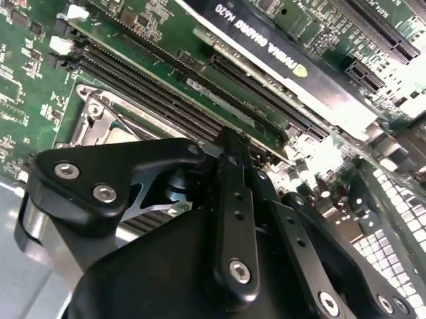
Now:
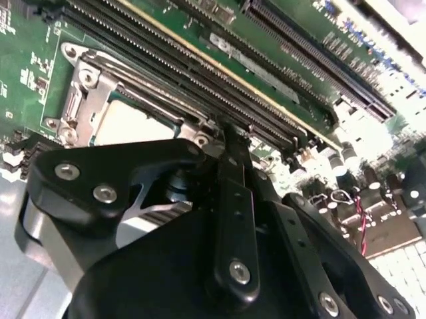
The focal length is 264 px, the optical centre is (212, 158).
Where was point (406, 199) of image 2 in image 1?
[353, 205]
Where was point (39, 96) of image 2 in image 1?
[54, 125]
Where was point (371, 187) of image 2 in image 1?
[322, 195]
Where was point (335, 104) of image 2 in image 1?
[286, 128]
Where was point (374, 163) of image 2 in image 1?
[324, 176]
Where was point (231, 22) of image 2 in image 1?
[203, 70]
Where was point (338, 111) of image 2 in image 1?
[289, 134]
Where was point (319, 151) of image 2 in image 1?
[275, 165]
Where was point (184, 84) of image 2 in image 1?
[170, 114]
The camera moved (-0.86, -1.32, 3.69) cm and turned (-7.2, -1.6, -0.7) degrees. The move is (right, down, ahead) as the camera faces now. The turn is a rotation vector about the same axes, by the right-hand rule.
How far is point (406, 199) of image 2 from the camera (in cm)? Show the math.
Match in image 1: (353, 205)
Lens distortion: small
With the camera's turn undone = (353, 205) rotated by (7.2, 1.6, 0.7) degrees = (360, 174)
Shift in x = 360 - 406 = -46 px
Pixels from centre = 360 - 212 = 148 px
Depth = (focal length × move right - pixels from centre × move ahead) / shift = (264 × (-0.86) - 148 × 3.69) / (-46) = (-227.04 - 546.12) / (-46) = -773.16 / (-46) = 16.8 cm
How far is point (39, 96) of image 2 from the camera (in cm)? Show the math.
Match in image 1: (54, 125)
Lens distortion: small
With the camera's turn undone = (54, 125) rotated by (7.2, 1.6, 0.7) degrees = (61, 89)
Shift in x = 61 - 39 = 22 px
Pixels from centre = 61 - 212 = -151 px
Depth = (focal length × move right - pixels from centre × move ahead) / shift = (264 × (-0.86) - (-151) × 3.69) / 22 = (-227.04 - (-557.19)) / 22 = 330.15 / 22 = 15.0 cm
